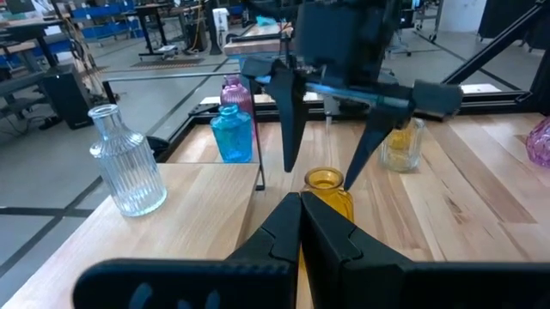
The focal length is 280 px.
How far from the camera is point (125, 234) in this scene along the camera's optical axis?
12.11 inches

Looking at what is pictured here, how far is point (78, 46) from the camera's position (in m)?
3.954

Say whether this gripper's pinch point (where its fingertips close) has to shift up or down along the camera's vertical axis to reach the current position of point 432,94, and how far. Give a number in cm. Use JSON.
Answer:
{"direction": "up", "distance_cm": 6.3}

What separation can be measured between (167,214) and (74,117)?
130.18 inches

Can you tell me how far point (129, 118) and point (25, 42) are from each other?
1417mm

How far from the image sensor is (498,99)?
592 millimetres

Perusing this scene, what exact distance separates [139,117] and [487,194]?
3253 millimetres

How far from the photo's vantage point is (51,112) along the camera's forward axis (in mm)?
3257

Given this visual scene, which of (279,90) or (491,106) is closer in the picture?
(279,90)

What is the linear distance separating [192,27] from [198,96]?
99.58 inches

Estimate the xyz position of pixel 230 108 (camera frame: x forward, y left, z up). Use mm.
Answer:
(469, 78, 82)

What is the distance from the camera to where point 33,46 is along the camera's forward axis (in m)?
3.057

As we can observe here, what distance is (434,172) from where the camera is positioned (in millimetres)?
422

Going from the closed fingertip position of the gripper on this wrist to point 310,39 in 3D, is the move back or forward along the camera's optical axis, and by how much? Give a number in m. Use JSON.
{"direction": "forward", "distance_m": 0.078}

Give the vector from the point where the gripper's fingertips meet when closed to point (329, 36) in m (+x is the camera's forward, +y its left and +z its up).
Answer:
(0.073, -0.025, 0.099)

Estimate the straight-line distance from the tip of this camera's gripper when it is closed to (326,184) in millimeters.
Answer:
152

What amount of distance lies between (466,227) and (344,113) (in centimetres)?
32.8

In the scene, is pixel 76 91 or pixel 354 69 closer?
pixel 354 69

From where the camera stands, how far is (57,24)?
11.484 feet

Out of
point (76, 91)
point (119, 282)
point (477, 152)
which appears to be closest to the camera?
point (119, 282)

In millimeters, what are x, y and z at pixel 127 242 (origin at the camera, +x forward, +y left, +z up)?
(297, 161, -92)

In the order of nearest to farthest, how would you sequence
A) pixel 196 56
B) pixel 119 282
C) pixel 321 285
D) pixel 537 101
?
pixel 119 282 → pixel 321 285 → pixel 537 101 → pixel 196 56

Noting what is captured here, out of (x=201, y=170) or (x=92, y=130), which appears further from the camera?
(x=92, y=130)

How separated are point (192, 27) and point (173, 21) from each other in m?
0.585

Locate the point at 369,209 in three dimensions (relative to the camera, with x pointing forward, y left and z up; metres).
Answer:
(0.371, -0.123, -0.069)

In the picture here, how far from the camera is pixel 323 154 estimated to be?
0.496 m

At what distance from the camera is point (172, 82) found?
4017 millimetres
